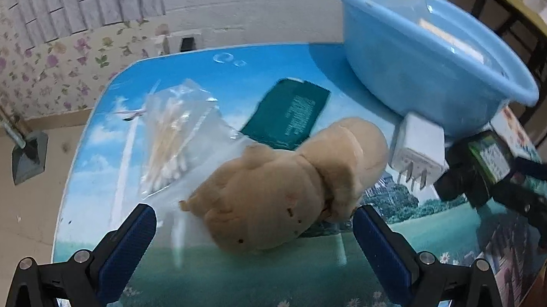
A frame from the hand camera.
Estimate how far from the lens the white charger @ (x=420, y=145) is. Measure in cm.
That's 13.4 cm.

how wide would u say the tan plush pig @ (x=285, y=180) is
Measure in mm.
Approximately 42 mm.

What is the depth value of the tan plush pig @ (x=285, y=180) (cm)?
The depth is 10.0 cm.

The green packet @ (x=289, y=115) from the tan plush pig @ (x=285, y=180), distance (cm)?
It comes to 8.3 cm.

